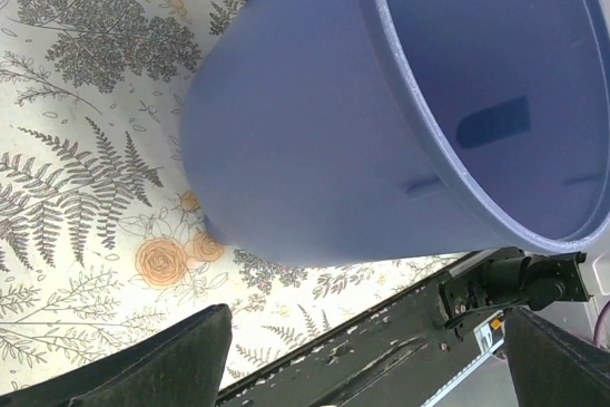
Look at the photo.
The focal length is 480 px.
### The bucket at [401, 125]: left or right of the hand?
Right

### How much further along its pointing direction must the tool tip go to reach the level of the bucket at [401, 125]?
0.084m

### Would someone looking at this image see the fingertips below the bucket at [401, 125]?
Yes

